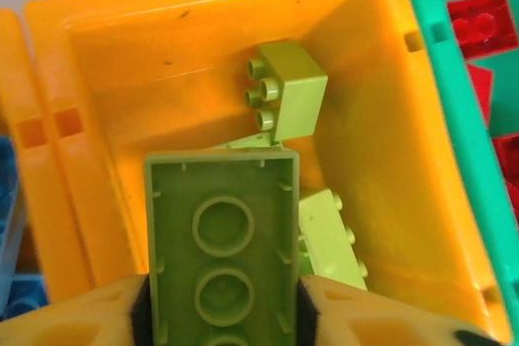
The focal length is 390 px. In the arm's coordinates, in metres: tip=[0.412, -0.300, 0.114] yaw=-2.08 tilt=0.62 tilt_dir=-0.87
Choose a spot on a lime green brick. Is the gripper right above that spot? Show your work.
Lime green brick: at (223, 241)
Spot straight below the gripper: (223, 293)
Gap right in the picture: about -0.001 m
Gap up in the picture: about 0.013 m
Picture right, in the arm's axes = (cos(yaw), sin(yaw)) = (cos(-2.08), sin(-2.08)) = (-0.487, -0.873)
Picture up, in the arm's axes = (-sin(yaw), cos(yaw)) = (0.873, -0.487)
Move = gap right * picture right + gap up * picture up = -0.001 * (-0.487, -0.873) + 0.013 * (0.873, -0.487) = (0.012, -0.005) m
New position = tip + move = (0.412, -0.300) + (0.012, -0.005) = (0.424, -0.305) m
Length of the move = sqrt(0.012^2 + (-0.005)^2) = 0.013 m
Lined up (within 0.02 m)? 0.013 < 0.02, so yes
